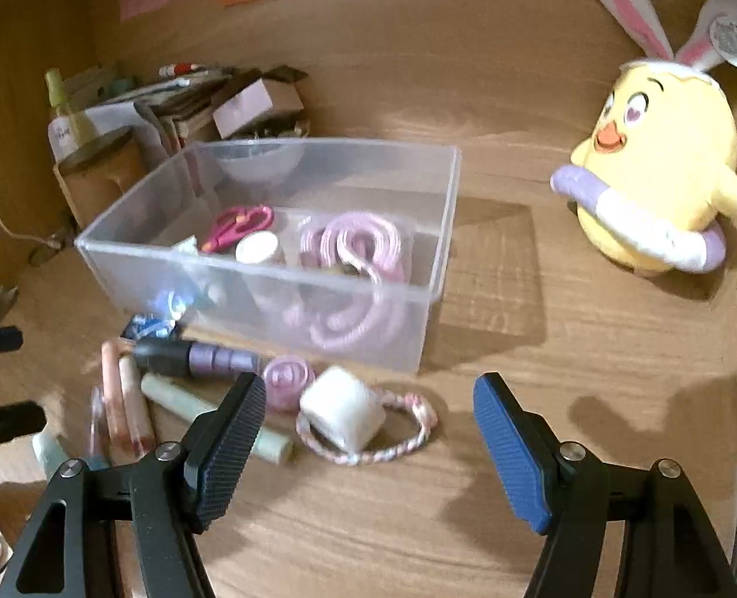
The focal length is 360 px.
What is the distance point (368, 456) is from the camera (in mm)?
168

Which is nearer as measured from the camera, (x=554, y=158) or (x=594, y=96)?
(x=594, y=96)

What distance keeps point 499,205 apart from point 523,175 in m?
0.068

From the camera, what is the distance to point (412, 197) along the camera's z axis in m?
0.287

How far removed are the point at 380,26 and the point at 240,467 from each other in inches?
14.59

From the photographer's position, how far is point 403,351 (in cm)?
18.9

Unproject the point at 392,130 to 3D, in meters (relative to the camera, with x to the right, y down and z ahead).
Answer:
(0.026, -0.181, 0.360)

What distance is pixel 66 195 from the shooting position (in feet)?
1.043

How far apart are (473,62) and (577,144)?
136mm

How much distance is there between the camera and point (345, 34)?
29.3 cm

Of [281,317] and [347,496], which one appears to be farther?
[281,317]

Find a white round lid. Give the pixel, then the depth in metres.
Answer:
[256,250], 0.212 metres

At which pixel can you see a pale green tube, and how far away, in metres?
(179, 400), 0.182 metres

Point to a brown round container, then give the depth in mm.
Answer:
(100, 170), 248 mm

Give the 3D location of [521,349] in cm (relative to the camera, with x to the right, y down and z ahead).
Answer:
(9.5, 3.2, 20.9)

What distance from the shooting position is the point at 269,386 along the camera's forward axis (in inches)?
7.54

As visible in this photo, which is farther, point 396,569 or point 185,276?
point 185,276

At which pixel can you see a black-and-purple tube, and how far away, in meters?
[193,360], 0.195 meters

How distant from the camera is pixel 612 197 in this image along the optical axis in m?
0.191

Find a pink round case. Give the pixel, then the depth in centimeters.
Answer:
(288,380), 19.3 centimeters

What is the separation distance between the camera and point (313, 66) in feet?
1.073

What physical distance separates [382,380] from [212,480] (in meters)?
0.144

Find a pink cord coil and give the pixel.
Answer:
[357, 246]
